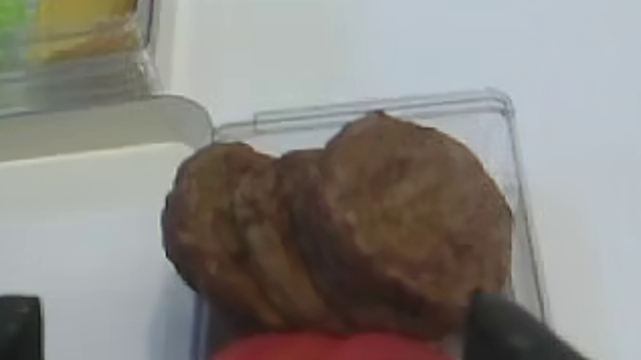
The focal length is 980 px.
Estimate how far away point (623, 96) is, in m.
0.47
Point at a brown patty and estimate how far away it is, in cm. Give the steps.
Pixel: (205, 251)
Endpoints: (212, 146), (227, 312)
Apparent size = sqrt((227 - 212)^2 + (312 - 146)^2) = 167 px
Physical size ≈ 7.0 cm
Depth = focal length * physical size / apparent size = 980 * 7.0 / 167 = 41.1 cm
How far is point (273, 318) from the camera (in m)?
0.38
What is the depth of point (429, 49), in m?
0.51
